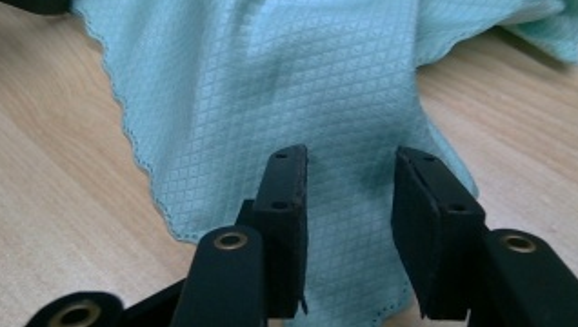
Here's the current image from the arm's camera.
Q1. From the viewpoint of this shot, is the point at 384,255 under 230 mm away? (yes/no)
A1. yes

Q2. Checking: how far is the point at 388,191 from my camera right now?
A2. 99 mm

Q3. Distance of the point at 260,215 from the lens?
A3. 71 mm

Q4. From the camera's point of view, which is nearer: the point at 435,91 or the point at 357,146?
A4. the point at 357,146

